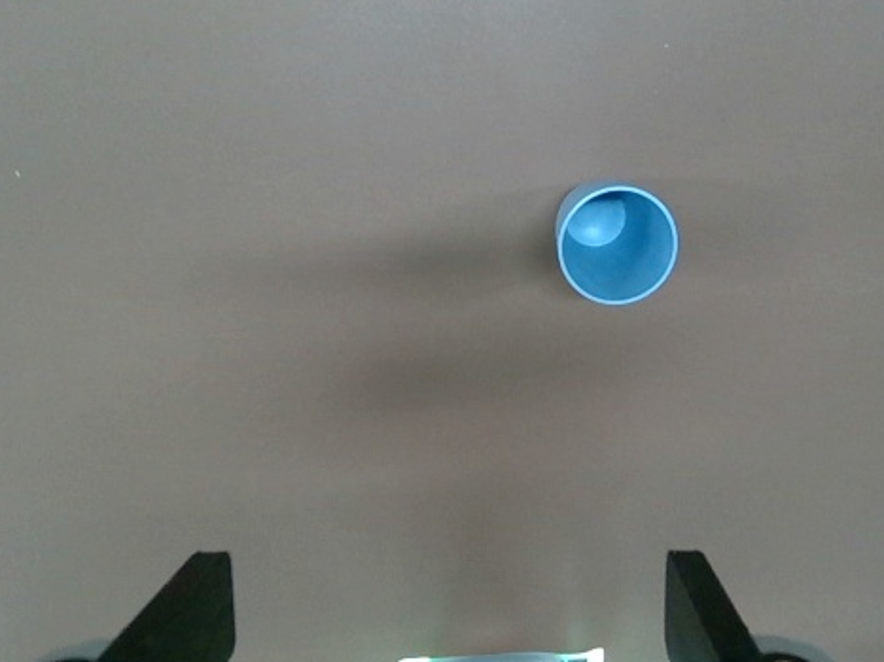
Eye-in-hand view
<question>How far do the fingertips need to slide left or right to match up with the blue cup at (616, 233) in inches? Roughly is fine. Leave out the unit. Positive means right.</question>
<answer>+4</answer>
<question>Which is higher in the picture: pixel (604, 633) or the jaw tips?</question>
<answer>the jaw tips</answer>
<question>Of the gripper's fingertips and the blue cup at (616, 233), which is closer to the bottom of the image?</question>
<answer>the gripper's fingertips</answer>
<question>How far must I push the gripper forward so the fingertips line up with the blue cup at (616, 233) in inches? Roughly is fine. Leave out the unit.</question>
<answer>16</answer>
